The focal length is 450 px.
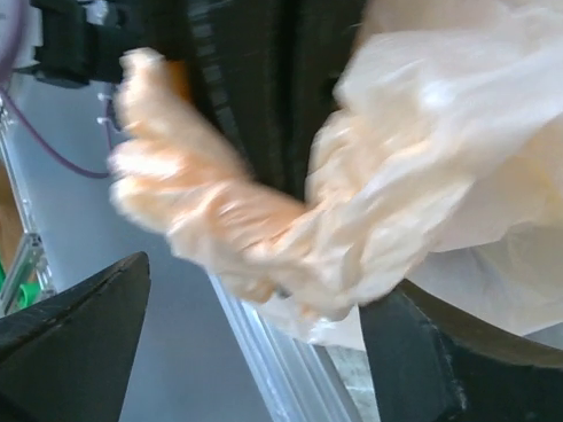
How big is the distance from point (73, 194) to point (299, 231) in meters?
0.677

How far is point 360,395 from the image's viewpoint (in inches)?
14.03

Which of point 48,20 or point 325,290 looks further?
point 48,20

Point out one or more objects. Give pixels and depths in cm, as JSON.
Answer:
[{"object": "bag", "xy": [235, 221], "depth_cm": 12.8}]

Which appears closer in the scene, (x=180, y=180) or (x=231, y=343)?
(x=180, y=180)

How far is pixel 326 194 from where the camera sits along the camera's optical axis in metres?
0.121

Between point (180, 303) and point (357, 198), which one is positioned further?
point (180, 303)

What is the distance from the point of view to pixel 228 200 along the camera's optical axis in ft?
0.428

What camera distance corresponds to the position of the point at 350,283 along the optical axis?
111mm

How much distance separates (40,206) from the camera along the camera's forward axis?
818 mm

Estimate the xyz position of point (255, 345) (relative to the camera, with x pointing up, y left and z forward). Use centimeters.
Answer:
(-13.0, 2.6, 43.5)

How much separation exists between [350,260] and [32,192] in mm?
885

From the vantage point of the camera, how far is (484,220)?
19.5 cm

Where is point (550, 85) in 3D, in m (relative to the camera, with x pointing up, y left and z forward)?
(0.024, -0.051, 0.086)

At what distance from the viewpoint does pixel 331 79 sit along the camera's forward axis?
5.35 inches

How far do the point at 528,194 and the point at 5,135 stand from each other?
1.032 m

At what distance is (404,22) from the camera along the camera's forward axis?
0.135 m

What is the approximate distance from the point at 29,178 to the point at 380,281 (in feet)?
2.950
